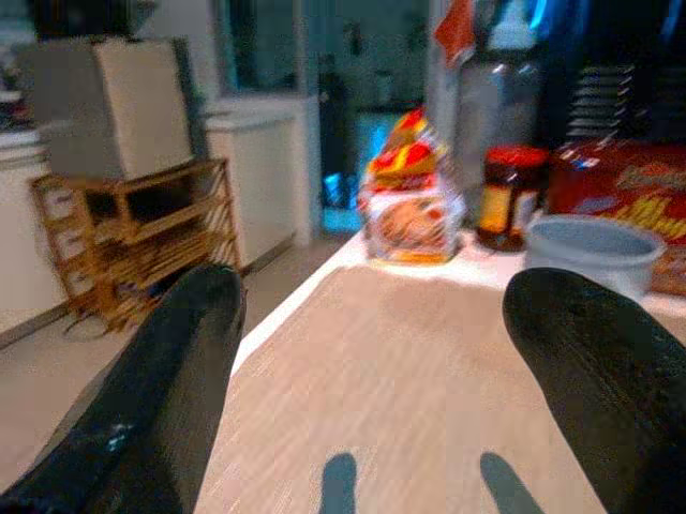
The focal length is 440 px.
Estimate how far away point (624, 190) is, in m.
0.362
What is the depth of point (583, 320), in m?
0.076
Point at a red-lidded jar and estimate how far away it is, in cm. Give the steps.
Location: (512, 170)
Edge pixels: (495, 249), (519, 146)
Size in pixels = √((519 - 495)² + (249 - 146)²) = 106 px
Physical size ≈ 11.1 cm
Distance = focal length · physical size / size in pixels = 440 · 11.1 / 106 = 46.1 cm
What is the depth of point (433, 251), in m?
0.437
